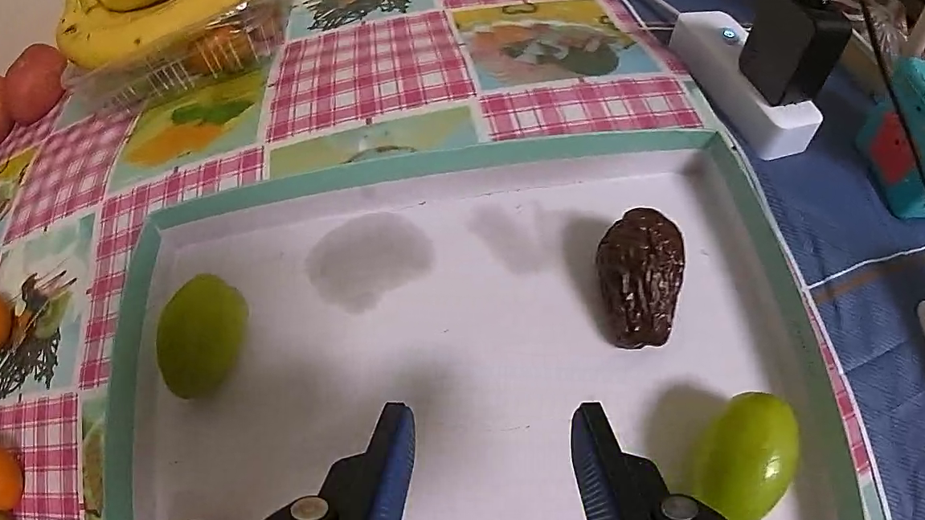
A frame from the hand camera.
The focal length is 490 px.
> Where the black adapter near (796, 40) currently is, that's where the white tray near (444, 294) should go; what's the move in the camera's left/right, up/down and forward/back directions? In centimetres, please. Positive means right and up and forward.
18.0, 13.2, -1.4
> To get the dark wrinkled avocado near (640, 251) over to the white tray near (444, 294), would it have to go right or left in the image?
left
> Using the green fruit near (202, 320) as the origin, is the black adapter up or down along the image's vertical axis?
up
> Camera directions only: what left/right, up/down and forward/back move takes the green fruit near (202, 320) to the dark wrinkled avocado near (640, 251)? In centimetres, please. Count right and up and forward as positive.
17.1, 2.7, 1.3
